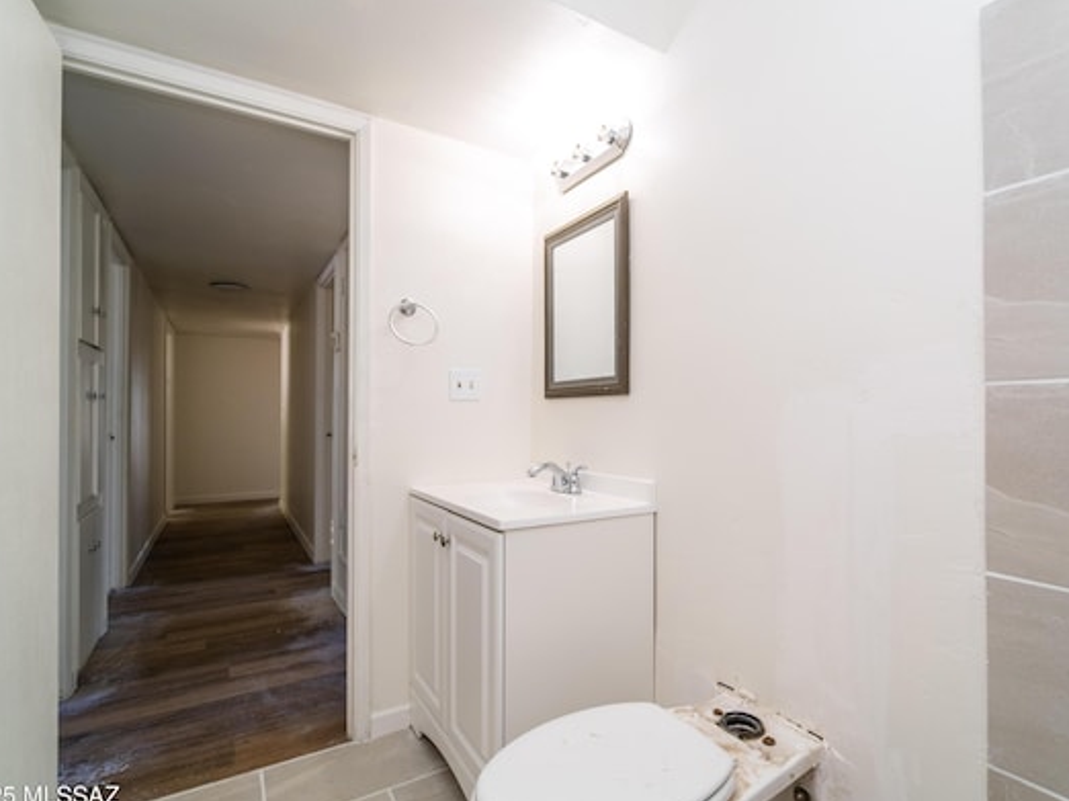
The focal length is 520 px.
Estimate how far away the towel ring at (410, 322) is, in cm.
185.9
